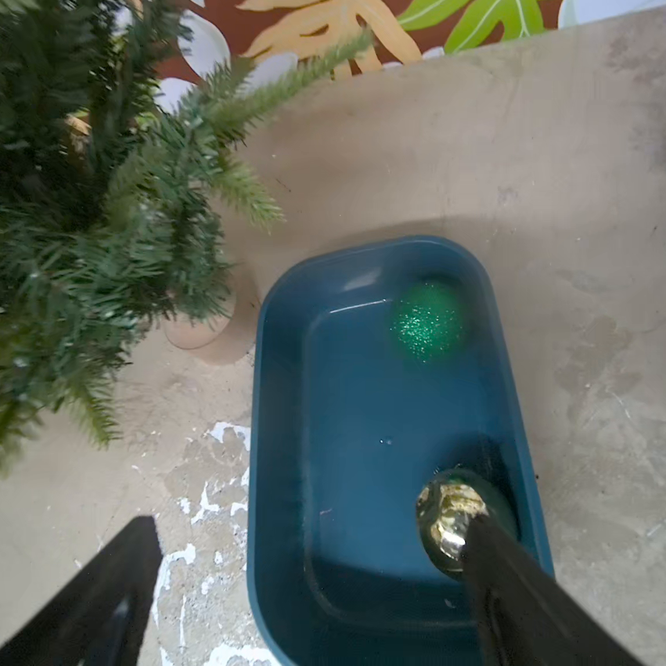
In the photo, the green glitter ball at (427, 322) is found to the right of the gripper.
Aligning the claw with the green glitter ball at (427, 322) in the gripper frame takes 8.2 centimetres to the right and 3.9 centimetres down.
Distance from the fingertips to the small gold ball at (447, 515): 16.1 centimetres.
